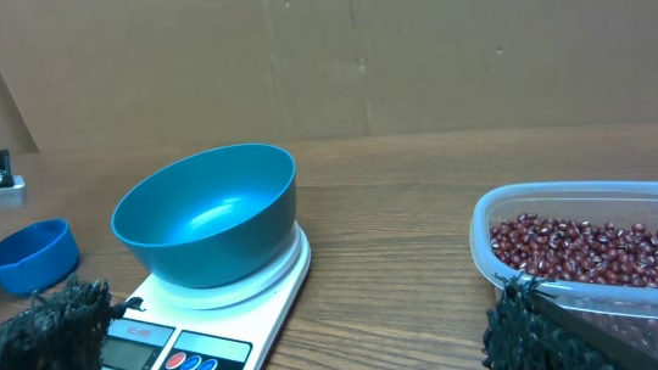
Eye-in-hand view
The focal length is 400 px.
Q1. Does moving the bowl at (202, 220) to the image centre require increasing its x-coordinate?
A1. yes

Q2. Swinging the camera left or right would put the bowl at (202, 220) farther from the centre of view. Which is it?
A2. right

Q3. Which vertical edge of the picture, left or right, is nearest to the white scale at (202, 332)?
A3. left

